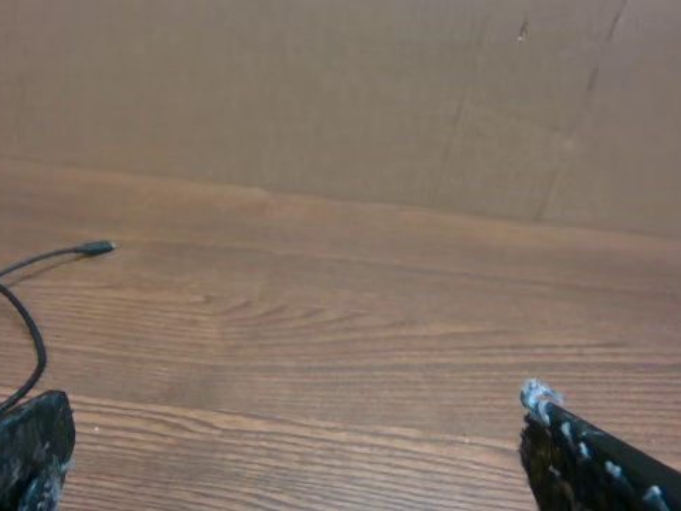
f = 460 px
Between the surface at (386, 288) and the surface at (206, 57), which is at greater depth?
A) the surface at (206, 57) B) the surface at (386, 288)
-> A
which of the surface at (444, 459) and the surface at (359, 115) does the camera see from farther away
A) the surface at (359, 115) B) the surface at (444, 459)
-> A
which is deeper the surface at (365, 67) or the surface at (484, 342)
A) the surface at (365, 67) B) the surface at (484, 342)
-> A
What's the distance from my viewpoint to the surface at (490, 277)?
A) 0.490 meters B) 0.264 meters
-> A
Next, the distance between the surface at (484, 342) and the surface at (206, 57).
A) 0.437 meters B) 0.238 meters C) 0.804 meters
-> A
